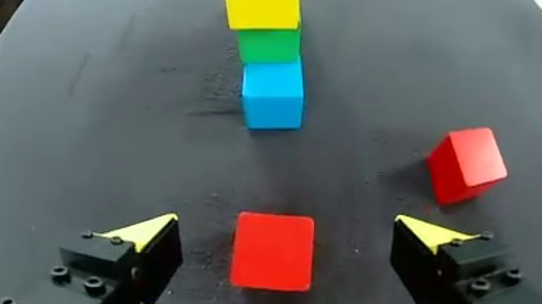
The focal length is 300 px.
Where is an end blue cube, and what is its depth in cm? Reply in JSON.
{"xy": [273, 85], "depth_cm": 15.1}
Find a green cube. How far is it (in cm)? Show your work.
Pixel: (260, 45)
Edges: (239, 47), (299, 45)
Size in the image = √((299 − 239)² + (47 − 45)²) = 60 px
Physical size ≈ 3.0 cm
Depth = focal length × physical size ÷ size in the image = 300 × 3.0 ÷ 60 = 15.0 cm
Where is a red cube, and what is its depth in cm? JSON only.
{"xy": [273, 245], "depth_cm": 10.8}
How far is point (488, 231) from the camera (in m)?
0.13
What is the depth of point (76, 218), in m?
0.14
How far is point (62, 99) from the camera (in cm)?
18.3
